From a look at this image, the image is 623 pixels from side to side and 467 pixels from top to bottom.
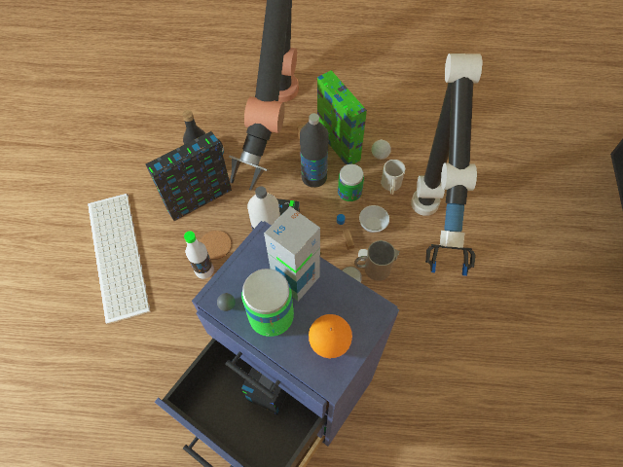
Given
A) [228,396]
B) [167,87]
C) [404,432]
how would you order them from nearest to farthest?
1. [228,396]
2. [404,432]
3. [167,87]

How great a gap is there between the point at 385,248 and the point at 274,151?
55.5 cm

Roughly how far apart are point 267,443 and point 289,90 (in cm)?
127.4

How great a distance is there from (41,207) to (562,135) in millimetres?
1810

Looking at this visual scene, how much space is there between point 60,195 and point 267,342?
1185mm

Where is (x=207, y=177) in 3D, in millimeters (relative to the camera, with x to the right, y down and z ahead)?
(-324, -175, 1726)

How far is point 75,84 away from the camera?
2086 mm

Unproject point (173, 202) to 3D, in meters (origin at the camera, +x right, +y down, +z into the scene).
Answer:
(-0.431, -0.096, 1.726)

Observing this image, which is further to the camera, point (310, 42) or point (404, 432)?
point (310, 42)

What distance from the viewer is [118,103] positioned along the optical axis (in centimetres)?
204.0

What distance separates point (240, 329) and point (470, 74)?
826 mm

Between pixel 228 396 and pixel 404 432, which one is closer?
pixel 228 396

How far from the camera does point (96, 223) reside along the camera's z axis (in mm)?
1786

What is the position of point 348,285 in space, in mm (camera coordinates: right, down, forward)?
(72, 100, 1063)

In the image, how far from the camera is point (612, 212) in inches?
71.29

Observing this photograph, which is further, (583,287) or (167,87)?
(167,87)

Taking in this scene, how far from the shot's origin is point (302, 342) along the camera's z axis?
1.01 meters

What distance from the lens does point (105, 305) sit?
1657mm

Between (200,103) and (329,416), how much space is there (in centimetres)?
134.4

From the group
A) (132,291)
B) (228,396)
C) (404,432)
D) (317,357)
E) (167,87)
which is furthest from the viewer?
(167,87)

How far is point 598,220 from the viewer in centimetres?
179.8

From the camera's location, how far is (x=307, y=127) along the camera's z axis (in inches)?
64.51

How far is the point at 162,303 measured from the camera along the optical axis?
1675 mm
